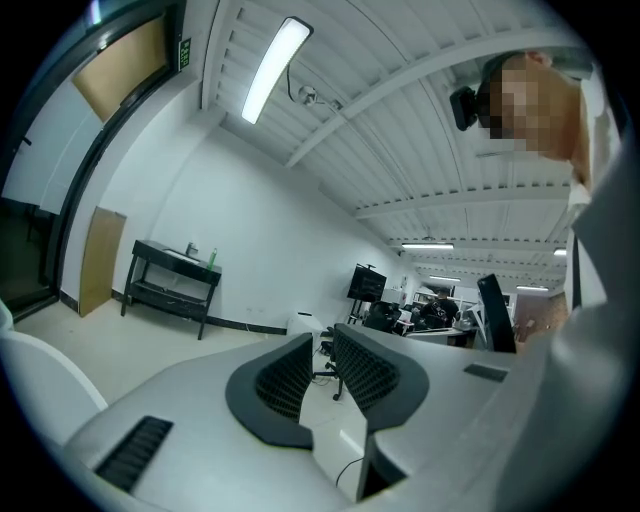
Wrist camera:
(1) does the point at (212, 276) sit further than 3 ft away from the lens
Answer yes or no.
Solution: Yes.
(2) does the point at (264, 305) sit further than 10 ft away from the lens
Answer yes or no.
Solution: No.
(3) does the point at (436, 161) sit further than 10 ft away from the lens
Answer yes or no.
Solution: No.
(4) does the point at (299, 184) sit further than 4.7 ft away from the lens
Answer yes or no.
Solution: Yes.
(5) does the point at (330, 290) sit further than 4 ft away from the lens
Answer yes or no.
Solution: Yes.
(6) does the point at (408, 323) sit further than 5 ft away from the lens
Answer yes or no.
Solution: Yes.
